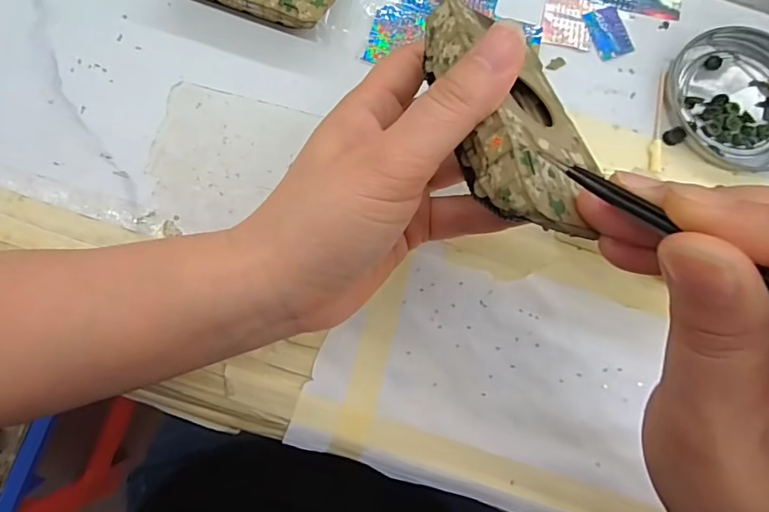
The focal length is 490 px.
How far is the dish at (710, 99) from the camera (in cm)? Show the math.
Opposite edges: (729, 26), (730, 171)
True size ≈ 7.8 cm
Size in the image = √((730 − 729)² + (171 − 26)²) = 145 px
Depth = focal length × true size / size in the image = 490 × 7.8 / 145 = 26.4 cm
